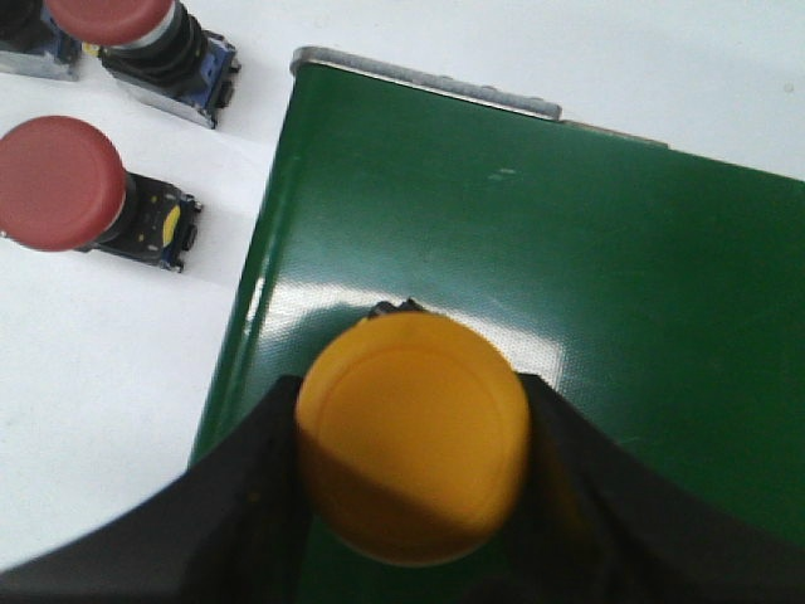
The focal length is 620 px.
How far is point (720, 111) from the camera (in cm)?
25.2
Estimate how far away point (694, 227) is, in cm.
17.6
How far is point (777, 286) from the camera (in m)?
0.175
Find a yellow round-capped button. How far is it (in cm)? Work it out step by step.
Position in the image: (414, 434)
Edge pixels: (400, 310), (429, 565)
Size in pixels = √((429 - 400)² + (565 - 310)²) = 257 px
True size ≈ 4.1 cm
Depth = focal length · true size / size in pixels = 620 · 4.1 / 257 = 9.9 cm
